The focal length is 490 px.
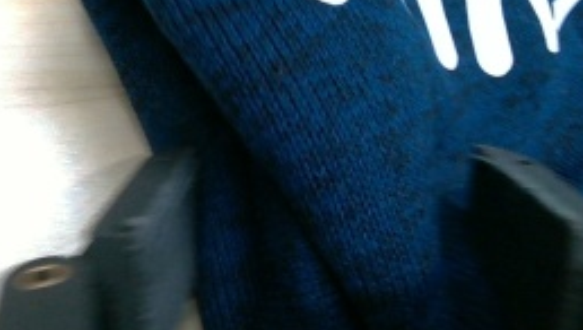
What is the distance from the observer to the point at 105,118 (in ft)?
0.364

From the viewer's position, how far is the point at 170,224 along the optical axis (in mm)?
75

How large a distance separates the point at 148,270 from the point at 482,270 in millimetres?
60

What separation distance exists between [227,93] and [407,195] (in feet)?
0.106

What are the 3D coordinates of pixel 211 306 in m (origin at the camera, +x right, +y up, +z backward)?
(-0.014, -0.025, -0.086)

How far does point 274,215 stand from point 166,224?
0.059ft

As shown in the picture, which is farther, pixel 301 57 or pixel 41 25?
pixel 41 25

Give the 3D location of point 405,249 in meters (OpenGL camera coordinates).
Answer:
(0.018, -0.013, -0.077)

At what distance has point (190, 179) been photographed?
0.084m

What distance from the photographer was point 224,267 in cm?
8.6

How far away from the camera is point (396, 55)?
0.262ft

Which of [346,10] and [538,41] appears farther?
[538,41]

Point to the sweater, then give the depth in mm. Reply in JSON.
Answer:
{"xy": [355, 107], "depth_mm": 77}

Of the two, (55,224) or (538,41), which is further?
(538,41)

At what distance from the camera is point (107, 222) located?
6.8cm

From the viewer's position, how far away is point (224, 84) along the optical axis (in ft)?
0.233

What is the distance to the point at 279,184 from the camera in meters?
0.076
